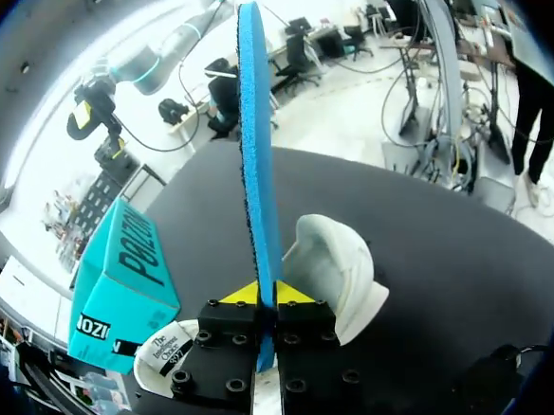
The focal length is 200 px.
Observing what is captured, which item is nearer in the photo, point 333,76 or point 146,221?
point 146,221

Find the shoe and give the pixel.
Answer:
(336, 266)

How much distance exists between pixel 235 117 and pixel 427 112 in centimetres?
186.8

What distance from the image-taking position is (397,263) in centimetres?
18.8

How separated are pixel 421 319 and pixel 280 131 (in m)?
2.322

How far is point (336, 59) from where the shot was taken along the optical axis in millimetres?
3144

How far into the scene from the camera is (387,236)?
0.214m

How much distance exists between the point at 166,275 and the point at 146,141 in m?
2.805

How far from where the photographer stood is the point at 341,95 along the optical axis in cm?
212.0

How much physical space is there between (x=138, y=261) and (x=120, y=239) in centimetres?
6.2

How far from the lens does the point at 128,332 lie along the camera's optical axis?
231 millimetres

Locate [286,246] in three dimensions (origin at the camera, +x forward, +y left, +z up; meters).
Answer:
(0.279, -0.014, -0.056)

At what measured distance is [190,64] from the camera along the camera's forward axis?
226.1 cm

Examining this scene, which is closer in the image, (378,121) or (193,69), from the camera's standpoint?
(378,121)

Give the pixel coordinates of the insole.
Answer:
(253, 144)

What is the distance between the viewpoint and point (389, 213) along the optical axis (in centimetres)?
22.9

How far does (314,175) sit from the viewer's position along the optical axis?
34.2 centimetres

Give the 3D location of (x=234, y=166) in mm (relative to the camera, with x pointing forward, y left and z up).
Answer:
(516, 112, 110)

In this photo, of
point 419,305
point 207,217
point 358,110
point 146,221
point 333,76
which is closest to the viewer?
point 419,305
